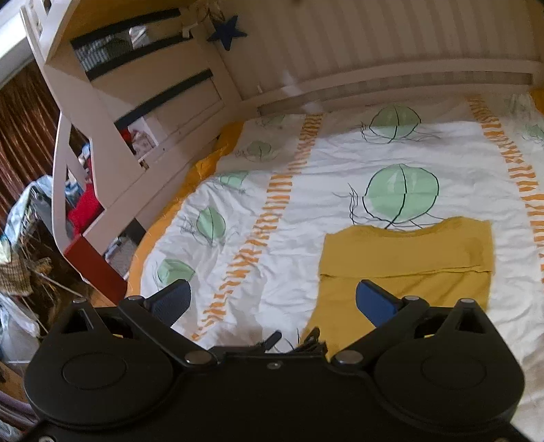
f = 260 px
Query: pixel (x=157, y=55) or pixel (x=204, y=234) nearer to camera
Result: Pixel (x=204, y=234).
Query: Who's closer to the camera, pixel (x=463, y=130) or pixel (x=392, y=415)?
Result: Pixel (x=392, y=415).
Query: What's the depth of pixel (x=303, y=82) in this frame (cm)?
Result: 125 centimetres.
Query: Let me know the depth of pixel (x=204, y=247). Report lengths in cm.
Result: 82 centimetres.
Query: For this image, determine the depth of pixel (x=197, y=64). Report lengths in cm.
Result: 120 centimetres.
